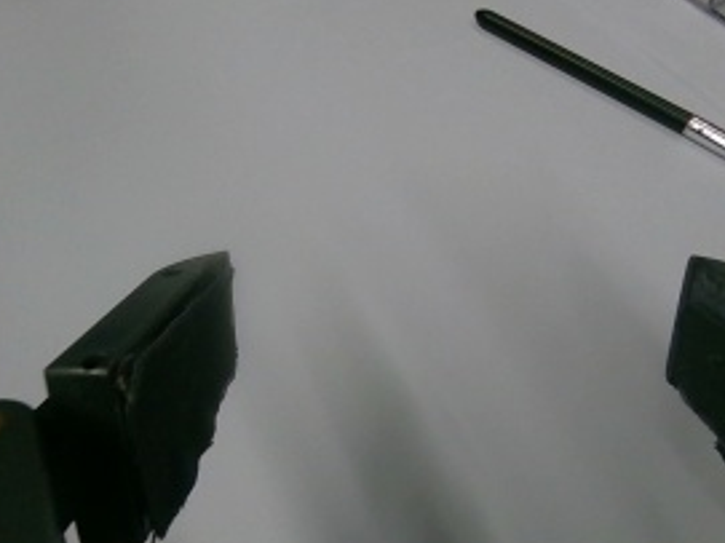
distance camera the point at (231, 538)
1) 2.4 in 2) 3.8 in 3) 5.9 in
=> 3
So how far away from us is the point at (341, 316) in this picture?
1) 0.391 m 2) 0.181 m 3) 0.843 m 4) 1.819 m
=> 2
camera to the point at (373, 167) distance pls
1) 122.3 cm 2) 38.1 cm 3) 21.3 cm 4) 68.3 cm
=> 3
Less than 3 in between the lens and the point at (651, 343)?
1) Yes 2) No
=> 2
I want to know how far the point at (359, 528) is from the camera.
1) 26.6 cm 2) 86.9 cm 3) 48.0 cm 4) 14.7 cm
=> 4
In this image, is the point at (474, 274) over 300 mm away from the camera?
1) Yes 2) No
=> 2
